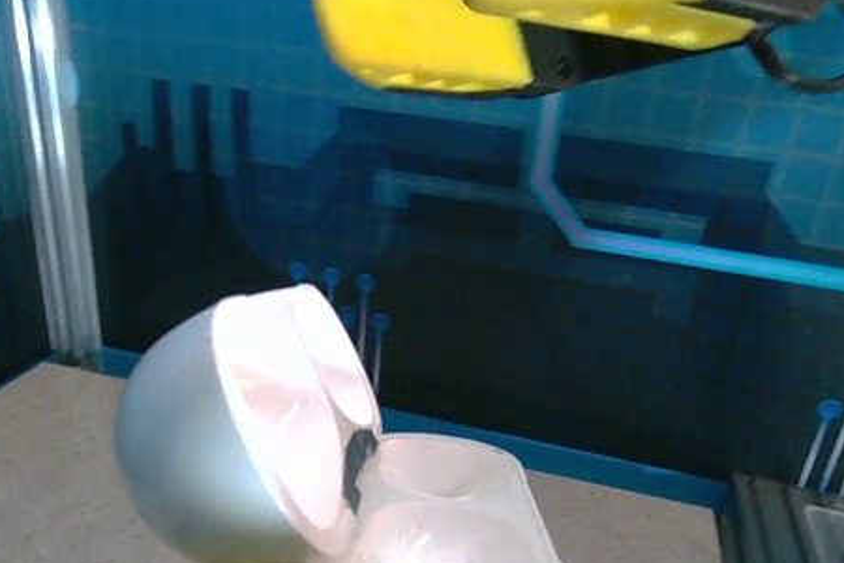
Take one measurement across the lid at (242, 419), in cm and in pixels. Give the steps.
True size ≈ 2.4 cm
Opposite edges: (200, 313), (300, 562)
Size in pixels = √((300 - 200)² + (562 - 313)²) = 268 px
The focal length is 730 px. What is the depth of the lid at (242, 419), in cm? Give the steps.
Depth = focal length · true size / size in pixels = 730 · 2.4 / 268 = 6.5 cm
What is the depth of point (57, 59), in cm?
70.8
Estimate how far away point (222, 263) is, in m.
0.769
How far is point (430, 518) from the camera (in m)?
0.067
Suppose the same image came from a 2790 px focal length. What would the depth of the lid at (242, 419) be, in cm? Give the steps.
Depth = focal length · true size / size in pixels = 2790 · 2.4 / 268 = 25.0 cm
